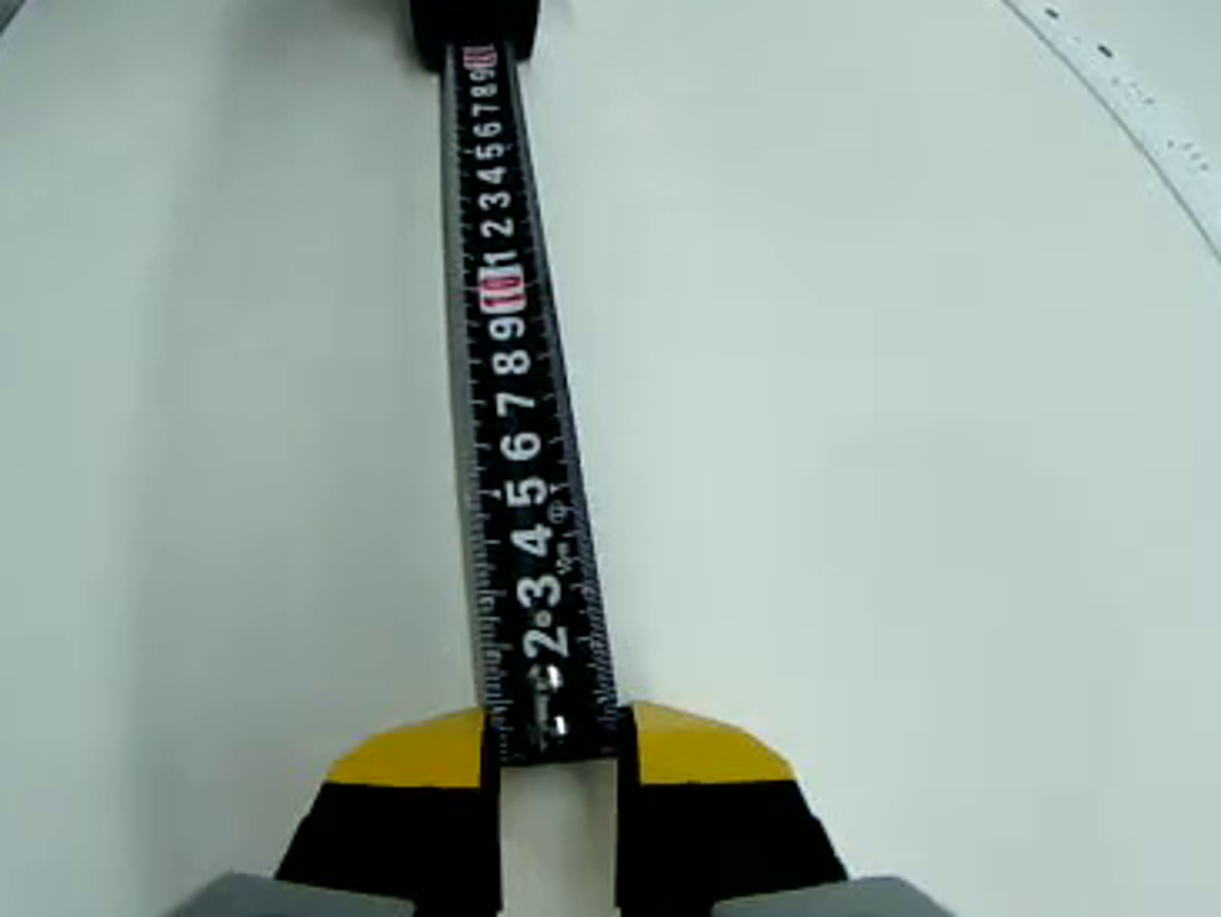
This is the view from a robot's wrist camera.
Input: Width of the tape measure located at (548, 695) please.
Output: Probably around 2.3 centimetres.
